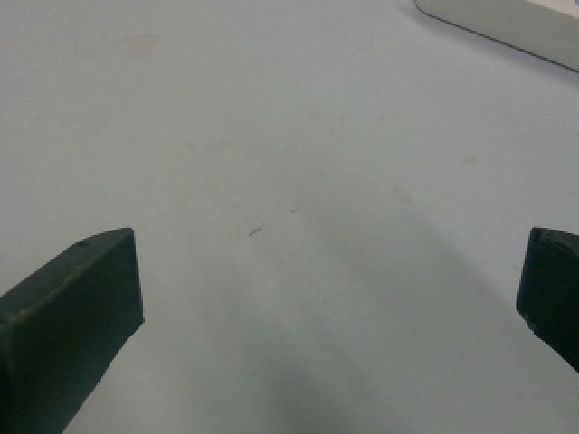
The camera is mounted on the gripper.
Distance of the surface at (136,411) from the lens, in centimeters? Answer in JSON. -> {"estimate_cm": 13.9}
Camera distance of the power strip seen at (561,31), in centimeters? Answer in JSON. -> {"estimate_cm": 21.2}
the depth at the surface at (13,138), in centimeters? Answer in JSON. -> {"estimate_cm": 19.4}
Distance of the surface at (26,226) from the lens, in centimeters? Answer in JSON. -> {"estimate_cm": 17.2}
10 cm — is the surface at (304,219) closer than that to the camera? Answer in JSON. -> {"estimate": false}
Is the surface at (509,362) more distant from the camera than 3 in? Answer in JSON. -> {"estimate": true}
